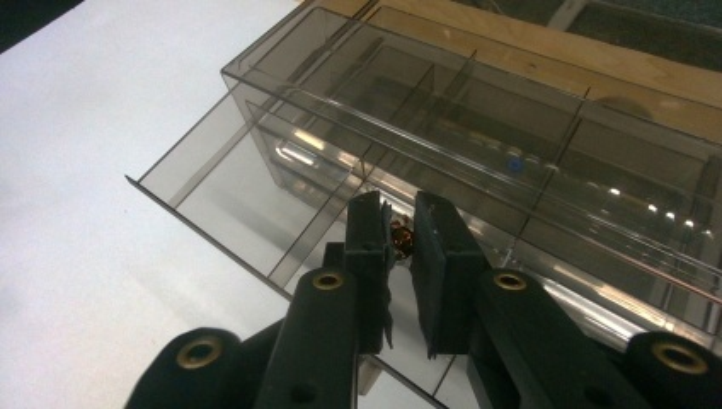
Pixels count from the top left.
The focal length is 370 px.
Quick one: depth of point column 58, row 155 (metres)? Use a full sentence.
From where the picture was taken, point column 58, row 155 is about 0.305 m away.
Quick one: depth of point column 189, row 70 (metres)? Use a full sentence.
From where the picture was taken, point column 189, row 70 is about 0.344 m away.
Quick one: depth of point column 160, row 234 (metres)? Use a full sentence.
From where the picture was taken, point column 160, row 234 is about 0.257 m away.
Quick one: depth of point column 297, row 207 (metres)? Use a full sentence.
From where the picture was taken, point column 297, row 207 is about 0.257 m away.
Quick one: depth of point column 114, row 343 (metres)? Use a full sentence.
From where the picture was taken, point column 114, row 343 is about 0.222 m away.
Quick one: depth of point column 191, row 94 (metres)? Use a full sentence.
From where the picture was taken, point column 191, row 94 is about 0.327 m away.
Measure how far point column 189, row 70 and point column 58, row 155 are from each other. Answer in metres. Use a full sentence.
The vector from point column 189, row 70 to point column 58, row 155 has a length of 0.131 m.
